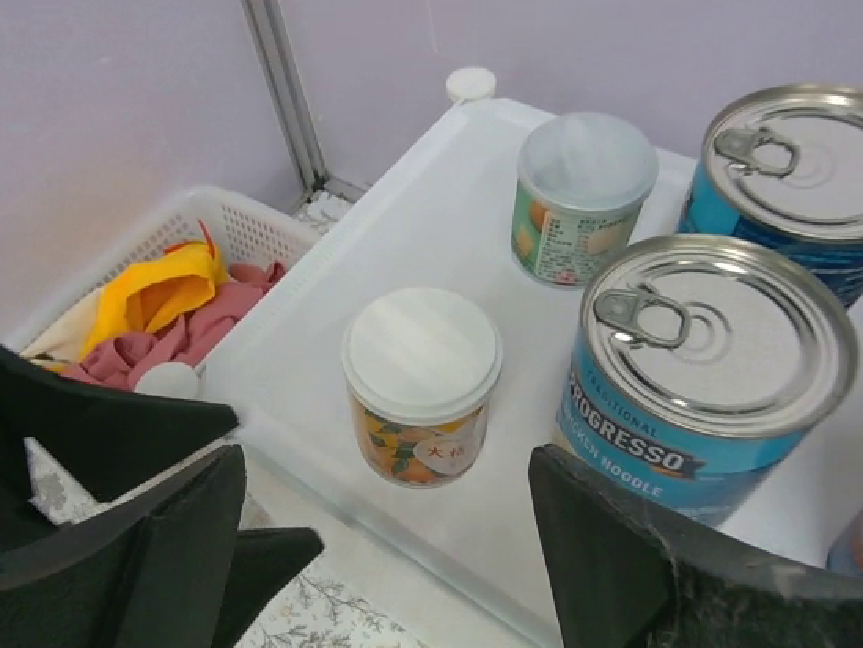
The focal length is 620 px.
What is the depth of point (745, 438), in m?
0.18
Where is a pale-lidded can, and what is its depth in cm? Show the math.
Position in the image: (716, 351)
Opposite edges: (582, 302), (807, 431)
Size in pixels = sqrt((807 - 582)^2 + (431 - 302)^2) = 259 px
Physical size ≈ 7.8 cm
Depth = focal length * physical size / size in pixels = 620 * 7.8 / 259 = 18.7 cm
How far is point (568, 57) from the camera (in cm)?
51.9
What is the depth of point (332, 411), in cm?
32.0
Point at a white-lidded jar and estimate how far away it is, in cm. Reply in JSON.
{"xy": [422, 354], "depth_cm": 24.8}
